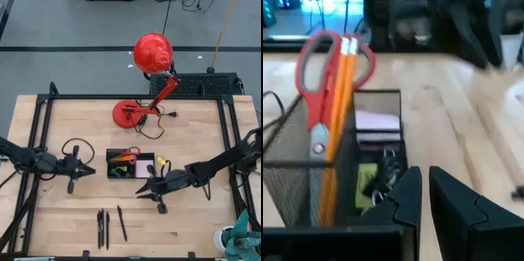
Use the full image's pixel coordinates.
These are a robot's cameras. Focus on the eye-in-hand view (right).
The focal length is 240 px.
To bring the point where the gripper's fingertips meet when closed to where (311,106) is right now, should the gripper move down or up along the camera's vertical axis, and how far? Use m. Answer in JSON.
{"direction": "up", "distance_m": 0.042}

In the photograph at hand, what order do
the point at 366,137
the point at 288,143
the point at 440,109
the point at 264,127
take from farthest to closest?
the point at 440,109, the point at 264,127, the point at 366,137, the point at 288,143

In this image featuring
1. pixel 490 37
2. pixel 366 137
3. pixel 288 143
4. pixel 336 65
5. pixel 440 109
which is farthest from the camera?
pixel 440 109

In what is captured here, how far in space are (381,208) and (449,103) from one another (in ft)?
1.247

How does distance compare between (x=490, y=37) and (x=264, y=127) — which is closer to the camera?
(x=490, y=37)

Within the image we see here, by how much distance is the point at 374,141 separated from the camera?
1.023 ft

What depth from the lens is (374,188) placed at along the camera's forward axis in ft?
0.799

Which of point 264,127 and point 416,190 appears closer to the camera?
point 416,190

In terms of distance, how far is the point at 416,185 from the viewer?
0.082m

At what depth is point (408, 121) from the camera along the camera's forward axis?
37.5 cm

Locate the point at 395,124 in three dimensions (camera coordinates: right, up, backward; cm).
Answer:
(0.3, 0.9, -35.6)

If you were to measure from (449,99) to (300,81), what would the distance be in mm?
285

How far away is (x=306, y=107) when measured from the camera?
22.0 cm

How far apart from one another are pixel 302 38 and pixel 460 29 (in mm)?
596

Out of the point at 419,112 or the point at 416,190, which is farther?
the point at 419,112

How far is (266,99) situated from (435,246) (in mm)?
391

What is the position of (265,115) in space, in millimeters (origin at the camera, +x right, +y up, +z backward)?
(-213, 24, -393)

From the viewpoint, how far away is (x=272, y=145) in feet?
0.563

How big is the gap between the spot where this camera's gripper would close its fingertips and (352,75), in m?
0.146

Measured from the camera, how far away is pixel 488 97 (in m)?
0.442

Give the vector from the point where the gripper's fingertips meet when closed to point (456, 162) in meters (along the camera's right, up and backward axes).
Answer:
(0.067, -0.021, -0.188)

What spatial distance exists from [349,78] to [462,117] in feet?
0.746

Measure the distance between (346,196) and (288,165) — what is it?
3.20 inches

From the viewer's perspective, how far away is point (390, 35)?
63.5 cm

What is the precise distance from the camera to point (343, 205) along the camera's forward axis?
8.79 inches

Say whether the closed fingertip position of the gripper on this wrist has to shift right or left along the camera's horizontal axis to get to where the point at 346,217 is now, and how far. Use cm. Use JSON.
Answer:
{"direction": "left", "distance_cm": 5.9}

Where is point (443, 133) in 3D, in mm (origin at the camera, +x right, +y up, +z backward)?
(74, -5, -349)
